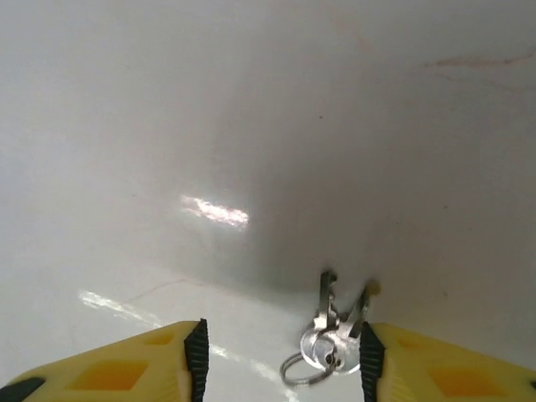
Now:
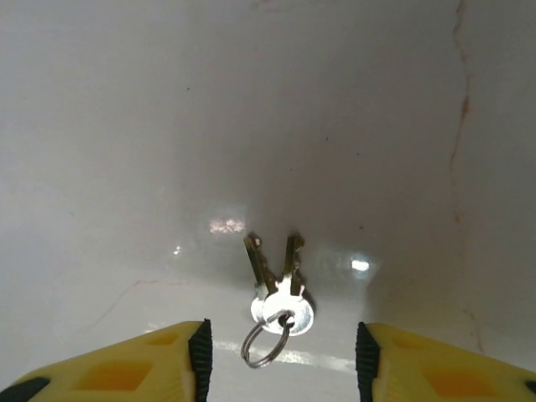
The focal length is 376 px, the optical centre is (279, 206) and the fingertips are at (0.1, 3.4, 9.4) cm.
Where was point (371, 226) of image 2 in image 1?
[454, 294]
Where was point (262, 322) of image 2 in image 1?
[309, 354]
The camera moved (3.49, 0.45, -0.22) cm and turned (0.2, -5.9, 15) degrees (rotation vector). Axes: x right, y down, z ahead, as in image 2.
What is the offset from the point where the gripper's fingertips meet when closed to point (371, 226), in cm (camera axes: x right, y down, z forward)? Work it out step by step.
Match in image 1: (454, 294)
Lens distortion: small
With the camera's turn undone = (454, 294) rotated by (-0.2, 5.9, -15) degrees = (522, 244)
Parallax in x = 522 - 371 = 151 px
Pixels from centre = 522 - 279 = 243 px
Depth = (focal length · move right - pixels from centre · move ahead) / parallax = (376 · 3.49 - 243 · (-0.22)) / 151 = (1312.24 - (-53.46)) / 151 = 1365.7 / 151 = 9.0 cm
Right of the camera = (x - centre x) · depth / focal length = (371 - 279) · 9.0 / 376 = 2.2 cm
Down from the camera = (y - centre y) · depth / focal length = (226 - 206) · 9.0 / 376 = 0.5 cm
Offset = (right, down, depth) - fingertips = (2.2, 0.5, 9.0) - (0.1, 3.4, 9.4) = (2.1, -2.9, -0.4) cm
Between the fingers? no
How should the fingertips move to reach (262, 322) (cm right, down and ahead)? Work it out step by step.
Match in image 1: (309, 354)
Lens distortion: small
With the camera's turn undone = (309, 354) rotated by (-0.2, 5.9, -15) degrees = (387, 340)
Parallax in x = 387 - 262 = 125 px
Pixels from centre = 387 - 279 = 108 px
Depth = (focal length · move right - pixels from centre · move ahead) / parallax = (376 · 3.49 - 108 · (-0.22)) / 125 = (1312.24 - (-23.76)) / 125 = 1336 / 125 = 10.7 cm
Right of the camera = (x - centre x) · depth / focal length = (262 - 279) · 10.7 / 376 = -0.5 cm
Down from the camera = (y - centre y) · depth / focal length = (322 - 206) · 10.7 / 376 = 3.3 cm
Offset = (right, down, depth) - fingertips = (-0.5, 3.3, 10.7) - (0.1, 3.4, 9.4) = (-0.6, -0.1, 1.3) cm
Between the fingers? maybe
